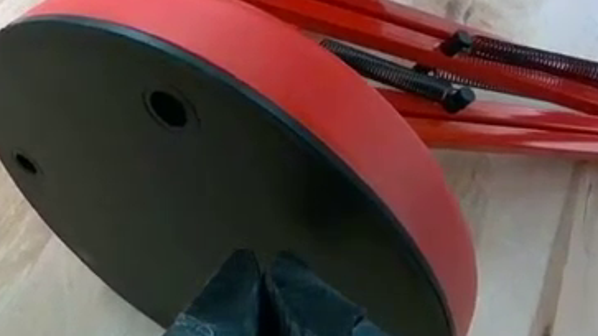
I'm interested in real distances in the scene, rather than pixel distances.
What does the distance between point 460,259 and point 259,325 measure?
4.8 cm

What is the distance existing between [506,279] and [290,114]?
0.209 metres

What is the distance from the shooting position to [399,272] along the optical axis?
0.345 feet

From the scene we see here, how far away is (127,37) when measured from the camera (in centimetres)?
9.6

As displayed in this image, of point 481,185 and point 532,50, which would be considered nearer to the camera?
point 532,50

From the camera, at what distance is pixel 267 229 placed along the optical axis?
11.5cm

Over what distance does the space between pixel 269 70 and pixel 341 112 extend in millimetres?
15

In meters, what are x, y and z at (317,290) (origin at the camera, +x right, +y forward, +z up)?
(0.003, 0.084, -0.019)

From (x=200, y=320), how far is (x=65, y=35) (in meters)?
0.067

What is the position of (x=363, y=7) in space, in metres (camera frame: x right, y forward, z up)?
(0.022, 0.195, 0.056)

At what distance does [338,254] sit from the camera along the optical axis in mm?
109

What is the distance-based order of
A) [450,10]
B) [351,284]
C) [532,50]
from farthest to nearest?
[450,10] → [532,50] → [351,284]

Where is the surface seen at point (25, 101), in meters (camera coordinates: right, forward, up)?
(-0.069, 0.125, 0.017)

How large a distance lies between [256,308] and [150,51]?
50 millimetres

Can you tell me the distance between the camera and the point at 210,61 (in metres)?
0.093

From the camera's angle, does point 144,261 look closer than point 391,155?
No

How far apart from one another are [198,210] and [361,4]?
10.8 cm

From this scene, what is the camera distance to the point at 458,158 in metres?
0.289

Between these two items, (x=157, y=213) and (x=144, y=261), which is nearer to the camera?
(x=157, y=213)

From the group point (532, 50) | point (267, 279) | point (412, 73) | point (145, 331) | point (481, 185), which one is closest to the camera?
point (267, 279)

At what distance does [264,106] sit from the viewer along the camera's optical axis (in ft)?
0.304

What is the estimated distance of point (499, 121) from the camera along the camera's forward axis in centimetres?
25.9

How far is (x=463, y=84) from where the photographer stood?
237 millimetres
